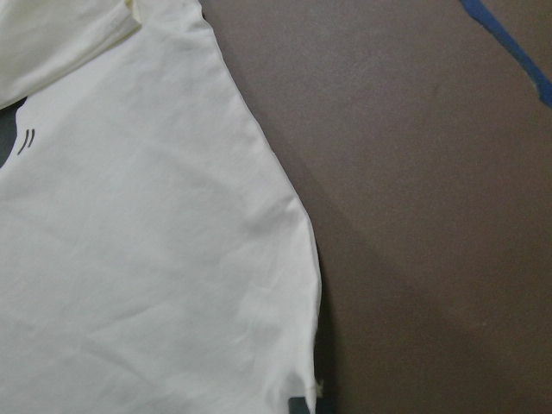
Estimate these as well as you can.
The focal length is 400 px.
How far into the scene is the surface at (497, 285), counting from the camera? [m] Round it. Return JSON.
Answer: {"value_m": 0.19}
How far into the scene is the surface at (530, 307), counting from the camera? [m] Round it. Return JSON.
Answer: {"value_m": 0.18}
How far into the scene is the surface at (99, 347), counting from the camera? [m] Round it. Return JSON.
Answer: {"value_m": 0.23}
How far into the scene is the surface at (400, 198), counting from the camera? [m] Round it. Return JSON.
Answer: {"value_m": 0.21}
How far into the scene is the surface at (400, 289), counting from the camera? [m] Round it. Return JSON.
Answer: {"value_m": 0.20}
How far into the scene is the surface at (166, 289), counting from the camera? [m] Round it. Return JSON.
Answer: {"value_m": 0.23}
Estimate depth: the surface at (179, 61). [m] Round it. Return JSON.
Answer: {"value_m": 0.27}
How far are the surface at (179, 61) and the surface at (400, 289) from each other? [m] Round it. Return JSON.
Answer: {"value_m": 0.21}
